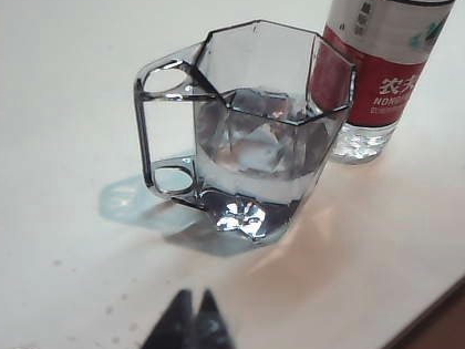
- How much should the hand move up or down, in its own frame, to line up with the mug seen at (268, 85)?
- Down 1.9 in
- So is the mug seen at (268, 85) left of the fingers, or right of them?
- Right
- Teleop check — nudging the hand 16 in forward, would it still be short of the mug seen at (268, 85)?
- No
